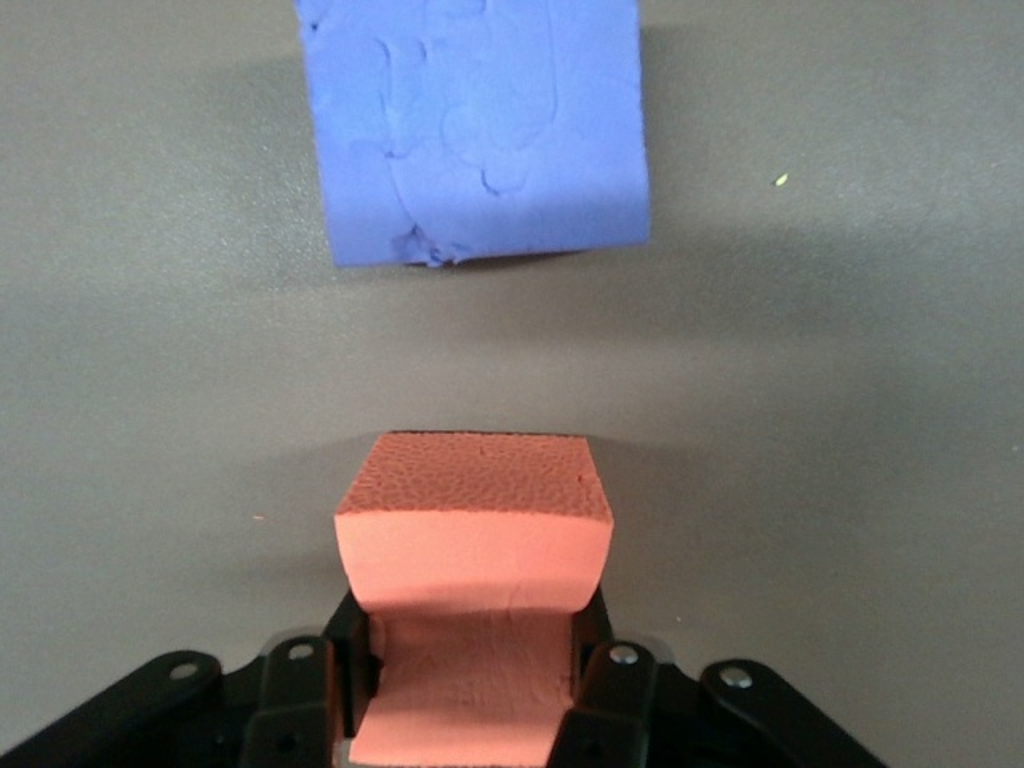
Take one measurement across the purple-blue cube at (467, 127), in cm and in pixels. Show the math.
True size ≈ 5.9 cm
Edges: (315, 136), (643, 117)
Apparent size = √((643 − 315)² + (136 − 117)²) = 329 px
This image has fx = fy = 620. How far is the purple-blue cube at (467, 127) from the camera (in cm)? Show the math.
Distance = focal length × true size ÷ apparent size = 620 × 5.9 ÷ 329 = 11.1 cm
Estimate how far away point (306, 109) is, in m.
0.167
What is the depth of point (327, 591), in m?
0.197
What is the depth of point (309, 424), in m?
0.186
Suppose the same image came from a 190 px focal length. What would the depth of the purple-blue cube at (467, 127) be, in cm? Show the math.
Distance = focal length × true size ÷ apparent size = 190 × 5.9 ÷ 329 = 3.4 cm
